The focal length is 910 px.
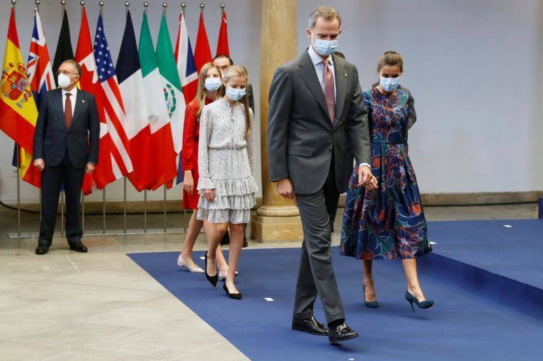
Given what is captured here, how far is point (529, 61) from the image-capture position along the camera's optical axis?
11932 millimetres

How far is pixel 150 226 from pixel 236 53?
2.51 m

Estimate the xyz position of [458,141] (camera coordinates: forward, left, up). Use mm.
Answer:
(11818, -2427, 509)

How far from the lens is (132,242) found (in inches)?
335

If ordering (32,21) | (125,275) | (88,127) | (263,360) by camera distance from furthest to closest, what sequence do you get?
(32,21) → (88,127) → (125,275) → (263,360)

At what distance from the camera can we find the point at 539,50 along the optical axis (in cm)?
1197

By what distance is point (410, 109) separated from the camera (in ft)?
18.9

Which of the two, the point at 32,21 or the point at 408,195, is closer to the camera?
the point at 408,195

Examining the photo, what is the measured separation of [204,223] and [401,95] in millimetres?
1648

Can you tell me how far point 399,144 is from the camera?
5675mm

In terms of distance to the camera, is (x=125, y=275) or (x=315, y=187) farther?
(x=125, y=275)

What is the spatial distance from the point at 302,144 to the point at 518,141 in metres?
7.90

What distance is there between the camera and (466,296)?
6.11 meters

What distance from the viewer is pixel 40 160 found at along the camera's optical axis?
7809mm

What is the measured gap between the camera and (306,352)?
4.61m

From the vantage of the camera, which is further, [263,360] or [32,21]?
[32,21]

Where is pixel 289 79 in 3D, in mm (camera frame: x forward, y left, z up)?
(4690, -90, 519)

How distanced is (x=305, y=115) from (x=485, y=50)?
25.2 feet

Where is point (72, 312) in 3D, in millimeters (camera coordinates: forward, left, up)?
(5510, 1203, -800)

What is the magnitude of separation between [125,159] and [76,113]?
0.98 metres

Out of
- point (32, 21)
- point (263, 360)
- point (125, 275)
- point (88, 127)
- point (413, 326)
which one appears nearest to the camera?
point (263, 360)

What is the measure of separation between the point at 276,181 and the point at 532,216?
6523 mm

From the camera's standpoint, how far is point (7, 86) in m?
8.45
